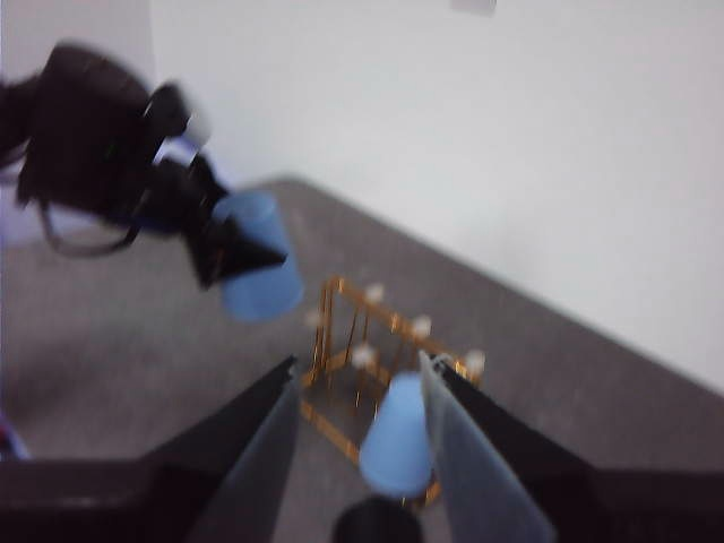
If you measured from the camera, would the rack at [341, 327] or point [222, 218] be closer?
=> Point [222, 218].
